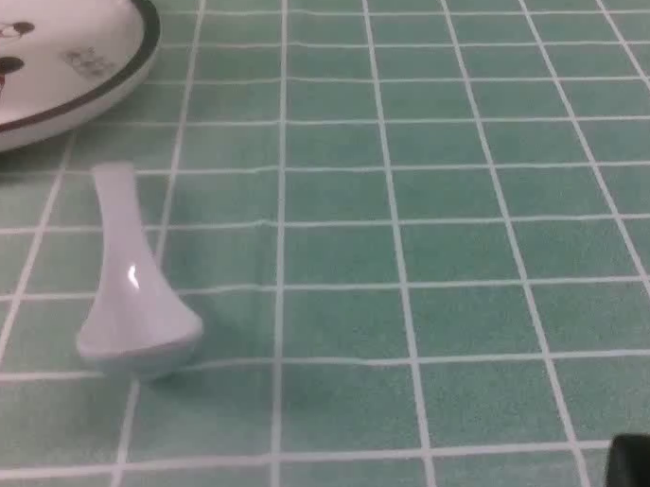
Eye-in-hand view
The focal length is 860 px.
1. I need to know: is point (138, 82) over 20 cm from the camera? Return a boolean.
True
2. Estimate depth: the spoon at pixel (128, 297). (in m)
0.315 m
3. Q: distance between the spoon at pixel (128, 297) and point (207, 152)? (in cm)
10.9 cm
